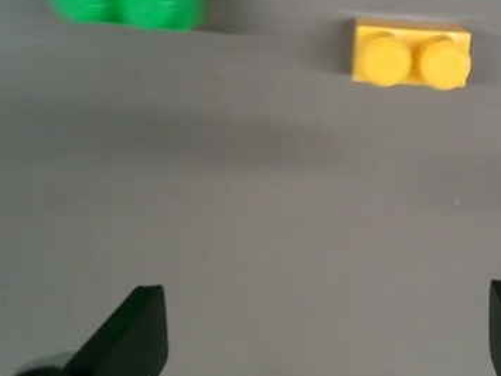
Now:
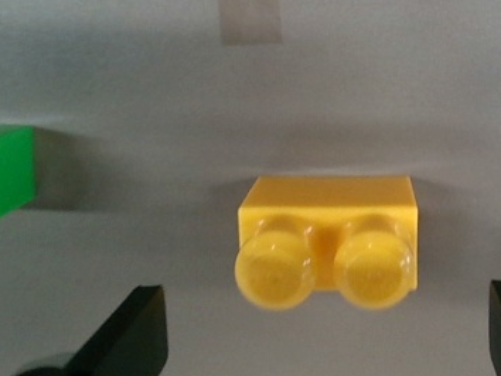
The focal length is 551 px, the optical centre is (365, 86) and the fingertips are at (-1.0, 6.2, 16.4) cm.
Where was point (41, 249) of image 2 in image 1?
[205, 58]
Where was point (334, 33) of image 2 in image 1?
out of view
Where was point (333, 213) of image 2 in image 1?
[415, 34]
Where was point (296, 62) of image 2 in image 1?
out of view
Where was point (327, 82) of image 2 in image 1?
out of view
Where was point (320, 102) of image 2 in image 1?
out of view
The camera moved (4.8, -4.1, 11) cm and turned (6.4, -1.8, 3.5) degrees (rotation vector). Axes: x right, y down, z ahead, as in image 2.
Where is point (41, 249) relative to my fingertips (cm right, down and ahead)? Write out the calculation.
Same point in image 1: (205, 58)
Lens distortion: small
Corrected for the turn = (205, 58) rotated by (-6.4, 1.8, -3.5) degrees = (224, 129)
Shift in x = 224 - 41 = 183 px
Pixels from centre = 224 - 365 = -141 px
Depth = (focal length · move right - pixels from centre · move ahead) / shift = (551 · 4.8 - (-141) · 11) / 183 = (2644.8 - (-1551)) / 183 = 4195.8 / 183 = 22.9 cm
Right of the camera ≈ -13.6 cm
Down from the camera ≈ 6.9 cm
From the fingertips = (right, down, depth) - fingertips = (-13.6, 6.9, 22.9) - (-1.0, 6.2, 16.4) = (-12.6, 0.7, 6.5) cm
Would the fingertips close on that exact spot? no
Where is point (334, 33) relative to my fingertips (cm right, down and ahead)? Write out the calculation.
Same point in image 1: out of view, so can't triangulate
Depth ≈ 21.4 cm
Right of the camera = (x - centre x) · depth / focal length = (334 - 365) · 21.4 / 551 = -1.2 cm
Down from the camera = (y - centre y) · depth / focal length = (33 - 86) · 21.4 / 551 = -2.1 cm
From the fingertips = (right, down, depth) - fingertips = (-1.2, -2.1, 21.4) - (-1.0, 6.2, 16.4) = (-0.2, -8.3, 5.0) cm
Would the fingertips close on that exact spot? no
